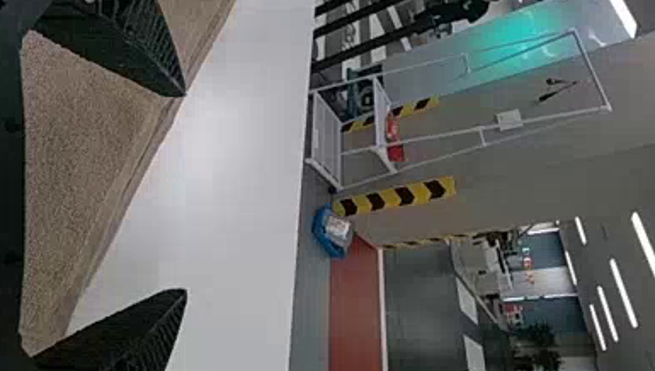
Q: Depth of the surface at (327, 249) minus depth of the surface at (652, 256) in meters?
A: -2.55
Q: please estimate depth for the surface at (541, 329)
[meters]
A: 11.61
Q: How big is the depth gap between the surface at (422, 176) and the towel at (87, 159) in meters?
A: 2.00
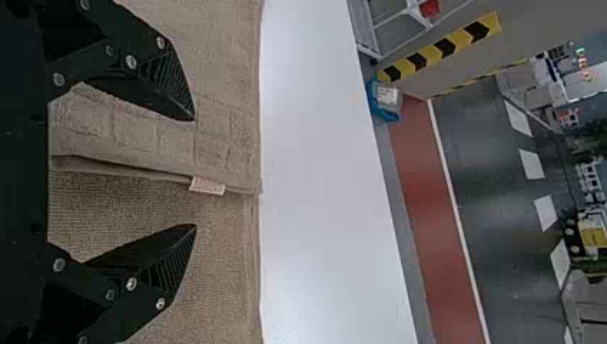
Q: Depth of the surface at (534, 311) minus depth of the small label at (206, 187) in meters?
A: 3.60
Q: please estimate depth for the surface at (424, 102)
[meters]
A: 2.87
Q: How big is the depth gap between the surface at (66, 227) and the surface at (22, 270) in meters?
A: 0.10
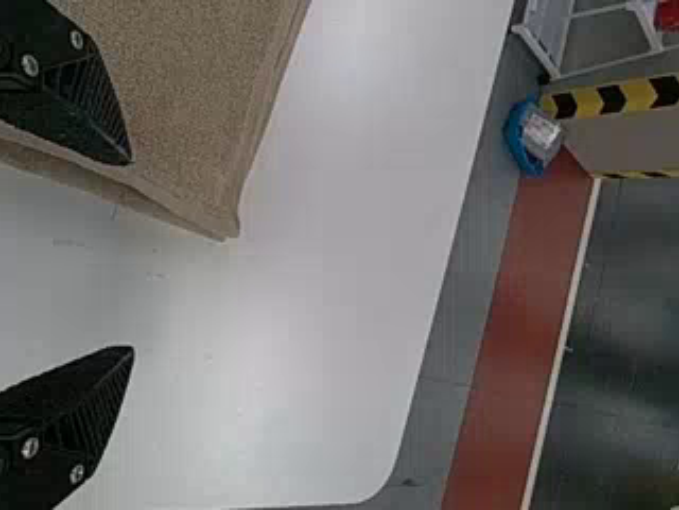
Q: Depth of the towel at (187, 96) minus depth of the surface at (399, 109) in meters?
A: -0.14
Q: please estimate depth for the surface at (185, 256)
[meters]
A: 0.27
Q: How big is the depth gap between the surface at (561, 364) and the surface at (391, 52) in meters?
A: 2.43
